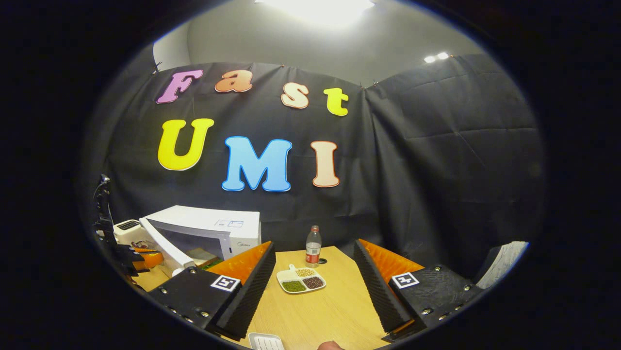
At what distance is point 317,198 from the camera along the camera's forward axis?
2.686 ft

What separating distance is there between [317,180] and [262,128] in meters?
0.425

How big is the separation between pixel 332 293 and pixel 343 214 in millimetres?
553

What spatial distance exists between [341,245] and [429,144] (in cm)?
81.3

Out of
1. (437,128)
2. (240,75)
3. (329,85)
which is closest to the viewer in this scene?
(437,128)

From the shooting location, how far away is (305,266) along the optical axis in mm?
534

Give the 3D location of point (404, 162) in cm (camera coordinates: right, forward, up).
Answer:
(54.7, 80.4, 10.4)

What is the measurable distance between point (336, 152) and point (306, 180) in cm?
25.9

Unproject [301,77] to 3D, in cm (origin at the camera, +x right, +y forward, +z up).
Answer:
(-7.3, 84.7, 76.9)

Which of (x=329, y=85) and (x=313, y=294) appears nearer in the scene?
(x=313, y=294)

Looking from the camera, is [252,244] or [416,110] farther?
[416,110]

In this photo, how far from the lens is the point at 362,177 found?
2.985 ft

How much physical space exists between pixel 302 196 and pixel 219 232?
0.498 metres

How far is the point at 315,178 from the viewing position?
82.7 centimetres

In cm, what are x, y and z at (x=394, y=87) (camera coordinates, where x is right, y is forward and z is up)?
(55.5, 77.7, 69.1)

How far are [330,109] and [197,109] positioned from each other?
2.624 feet

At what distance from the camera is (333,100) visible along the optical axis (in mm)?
911

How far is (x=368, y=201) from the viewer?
897 mm

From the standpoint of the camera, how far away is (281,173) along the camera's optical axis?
2.496 feet

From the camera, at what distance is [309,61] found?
3.086 ft

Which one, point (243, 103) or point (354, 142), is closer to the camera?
point (243, 103)

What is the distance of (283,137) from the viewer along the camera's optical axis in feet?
2.547

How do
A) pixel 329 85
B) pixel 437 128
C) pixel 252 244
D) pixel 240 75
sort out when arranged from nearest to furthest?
pixel 252 244 → pixel 437 128 → pixel 240 75 → pixel 329 85
